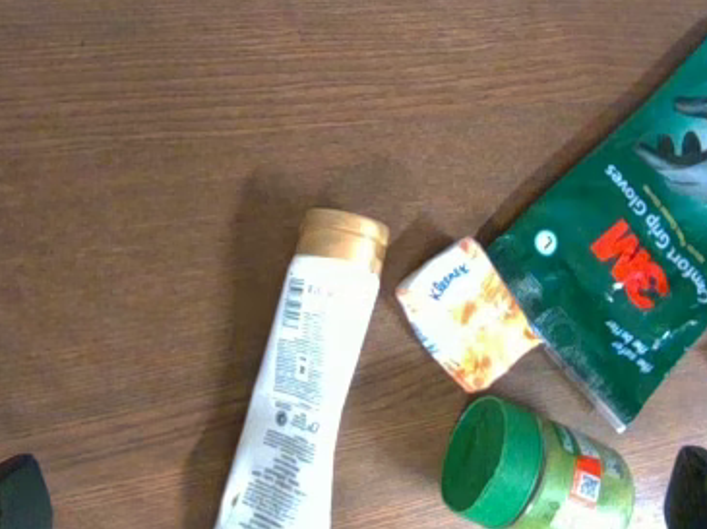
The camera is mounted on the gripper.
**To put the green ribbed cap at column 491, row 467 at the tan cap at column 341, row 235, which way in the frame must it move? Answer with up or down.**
Up

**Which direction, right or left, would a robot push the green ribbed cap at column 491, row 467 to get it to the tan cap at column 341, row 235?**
Left

